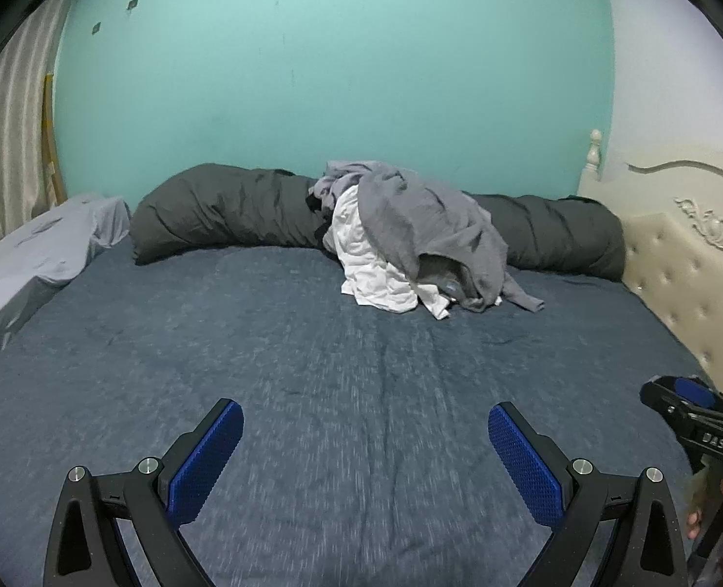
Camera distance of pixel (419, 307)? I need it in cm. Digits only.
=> 66.5
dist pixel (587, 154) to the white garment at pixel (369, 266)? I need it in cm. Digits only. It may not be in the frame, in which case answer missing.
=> 117.7
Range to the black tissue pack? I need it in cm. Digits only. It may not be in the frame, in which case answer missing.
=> missing
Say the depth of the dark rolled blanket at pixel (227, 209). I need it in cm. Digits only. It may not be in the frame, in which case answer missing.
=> 78.4
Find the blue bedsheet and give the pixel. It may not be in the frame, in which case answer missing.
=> (314, 370)
